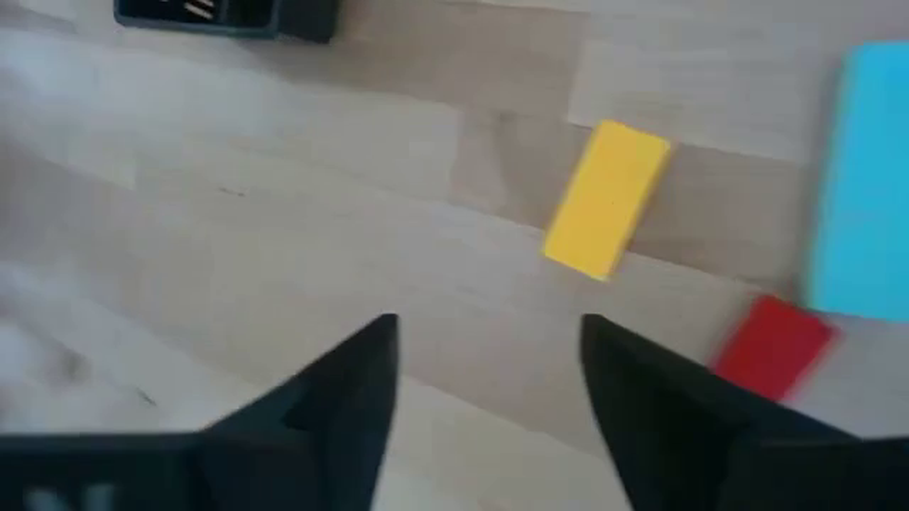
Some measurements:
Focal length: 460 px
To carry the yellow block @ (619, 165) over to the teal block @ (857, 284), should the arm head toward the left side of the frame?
No.

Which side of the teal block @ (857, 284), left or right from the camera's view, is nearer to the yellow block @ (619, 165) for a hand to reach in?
Left.

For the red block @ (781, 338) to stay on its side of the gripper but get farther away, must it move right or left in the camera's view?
Right.

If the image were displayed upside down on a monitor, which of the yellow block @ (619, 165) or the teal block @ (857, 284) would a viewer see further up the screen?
The teal block.

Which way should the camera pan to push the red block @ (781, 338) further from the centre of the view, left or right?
Left.

